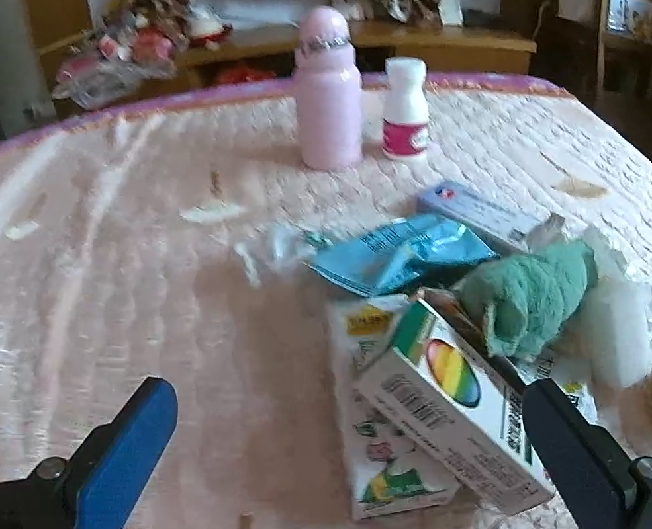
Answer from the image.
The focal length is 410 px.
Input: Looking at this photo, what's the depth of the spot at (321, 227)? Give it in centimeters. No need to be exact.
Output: ~35 centimetres
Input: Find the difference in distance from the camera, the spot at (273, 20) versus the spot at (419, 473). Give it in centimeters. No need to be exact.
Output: ~130 centimetres
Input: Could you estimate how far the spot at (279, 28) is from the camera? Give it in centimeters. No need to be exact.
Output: ~143 centimetres
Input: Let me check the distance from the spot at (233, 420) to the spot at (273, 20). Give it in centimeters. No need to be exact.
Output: ~165 centimetres
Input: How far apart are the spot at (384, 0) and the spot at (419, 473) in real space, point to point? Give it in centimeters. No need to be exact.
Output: ~160 centimetres
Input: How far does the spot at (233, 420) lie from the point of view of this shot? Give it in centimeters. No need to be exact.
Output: ~22 centimetres
